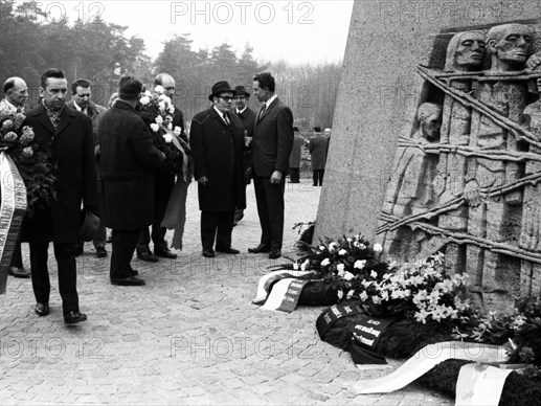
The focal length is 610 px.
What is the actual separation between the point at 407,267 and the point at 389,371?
1.15 m

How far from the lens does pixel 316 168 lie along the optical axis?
19.8 m

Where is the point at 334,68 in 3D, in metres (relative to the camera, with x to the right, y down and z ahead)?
(3.92, -8.26, 37.20)

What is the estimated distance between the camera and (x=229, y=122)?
778 cm

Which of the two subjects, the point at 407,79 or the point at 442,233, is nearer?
the point at 442,233

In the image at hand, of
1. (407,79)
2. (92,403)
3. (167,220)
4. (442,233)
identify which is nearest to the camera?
(92,403)

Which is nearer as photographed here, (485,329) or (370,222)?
(485,329)

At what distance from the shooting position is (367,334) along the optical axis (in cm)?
477

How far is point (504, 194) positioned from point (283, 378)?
224 cm

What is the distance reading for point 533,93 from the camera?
4.68 m

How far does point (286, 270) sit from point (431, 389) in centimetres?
263

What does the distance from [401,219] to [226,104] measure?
3.08 m

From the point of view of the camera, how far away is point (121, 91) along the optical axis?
6.50 meters

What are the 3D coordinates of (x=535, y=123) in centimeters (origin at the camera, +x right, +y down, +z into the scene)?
(200, -60, 456)

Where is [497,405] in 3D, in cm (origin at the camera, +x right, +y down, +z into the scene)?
(136, 121, 362)

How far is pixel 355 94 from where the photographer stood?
6976 mm

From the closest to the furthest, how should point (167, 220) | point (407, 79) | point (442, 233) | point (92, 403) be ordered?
point (92, 403) → point (442, 233) → point (407, 79) → point (167, 220)

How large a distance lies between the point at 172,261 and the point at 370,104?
10.5ft

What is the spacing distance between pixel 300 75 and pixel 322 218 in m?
31.6

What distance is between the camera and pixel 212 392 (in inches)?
159

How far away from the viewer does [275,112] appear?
7.69 meters

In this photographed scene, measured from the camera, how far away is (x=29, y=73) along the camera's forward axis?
25904 millimetres

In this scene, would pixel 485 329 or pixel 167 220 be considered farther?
pixel 167 220
